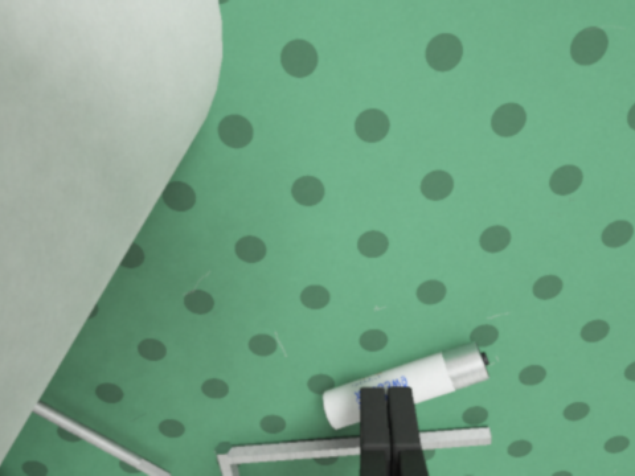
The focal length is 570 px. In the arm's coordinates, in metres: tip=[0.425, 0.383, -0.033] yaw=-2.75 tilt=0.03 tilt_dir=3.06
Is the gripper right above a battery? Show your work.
Battery: pixel (416, 376)
Where the gripper would land: (383, 412)
Gap right in the image ≈ 0.009 m
Gap up in the image ≈ 0.011 m
Image right, in the arm's axes = (cos(yaw), sin(yaw)) = (cos(-2.75), sin(-2.75)) = (-0.924, -0.382)
Image up, in the arm's axes = (-sin(yaw), cos(yaw)) = (0.382, -0.924)
Move = gap right × image right + gap up × image up = 0.009 × (-0.924, -0.382) + 0.011 × (0.382, -0.924) = (-0.004, -0.014) m
Goal = tip + move = (0.425, 0.383) + (-0.004, -0.014) = (0.421, 0.369) m
Length of the move = √((-0.004)² + (-0.014)²) = 0.015 m
Lined up (within 0.02 m)? 0.015 < 0.02, so yes
